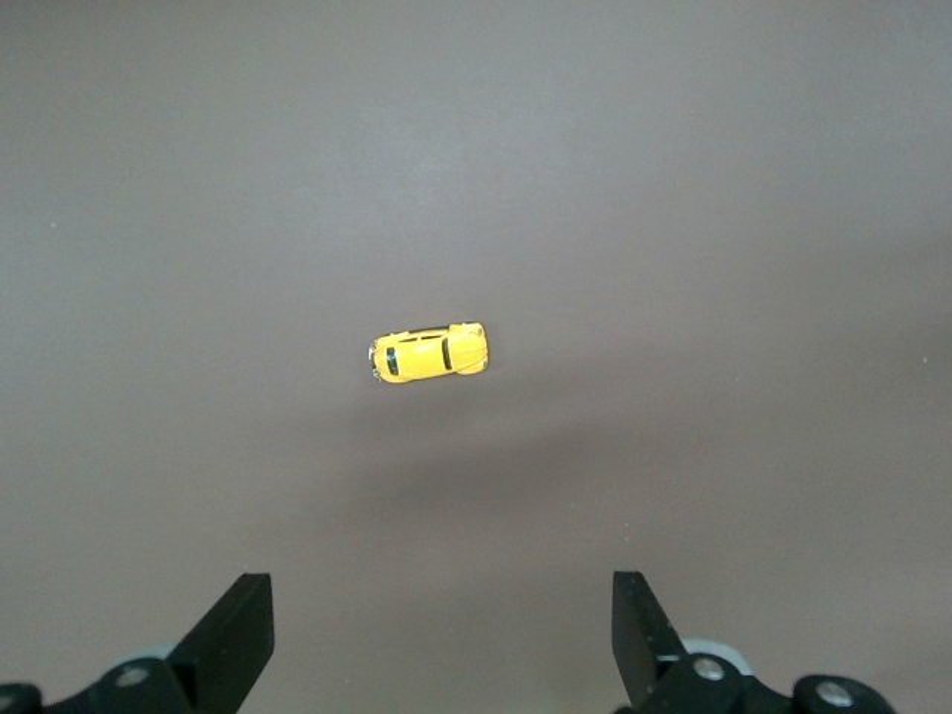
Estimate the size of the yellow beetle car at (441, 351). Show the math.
Real size ≈ 10.7 cm
Opposite edges: (371, 360), (486, 346)
Apparent size = sqrt((486 - 371)^2 + (360 - 346)^2) = 116 px
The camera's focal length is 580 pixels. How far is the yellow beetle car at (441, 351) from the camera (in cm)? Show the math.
Distance from the camera = focal length * real size / apparent size = 580 * 10.7 / 116 = 53.5 cm
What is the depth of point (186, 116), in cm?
50.0
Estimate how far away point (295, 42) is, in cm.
49.1
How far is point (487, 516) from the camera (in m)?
0.580
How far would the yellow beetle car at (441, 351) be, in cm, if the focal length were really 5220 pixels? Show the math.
Distance from the camera = focal length * real size / apparent size = 5220 * 10.7 / 116 = 481.5 cm
